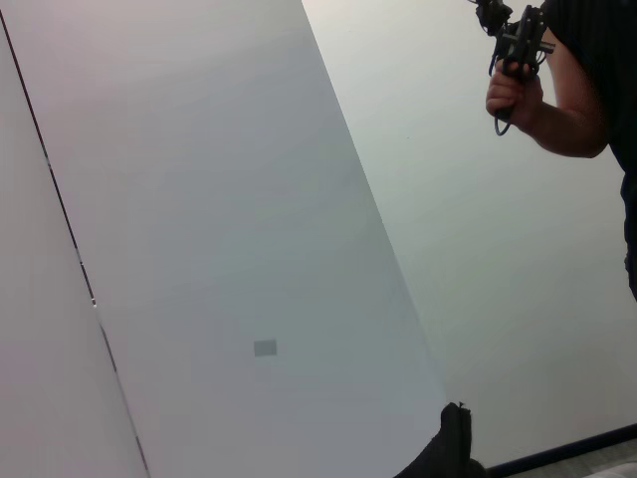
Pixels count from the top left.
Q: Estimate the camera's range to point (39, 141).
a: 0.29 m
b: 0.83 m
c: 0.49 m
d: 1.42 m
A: b
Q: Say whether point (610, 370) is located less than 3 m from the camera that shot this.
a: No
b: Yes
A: b
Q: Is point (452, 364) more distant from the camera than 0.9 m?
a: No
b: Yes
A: b
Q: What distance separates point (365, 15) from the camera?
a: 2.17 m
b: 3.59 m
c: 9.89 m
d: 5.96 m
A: a
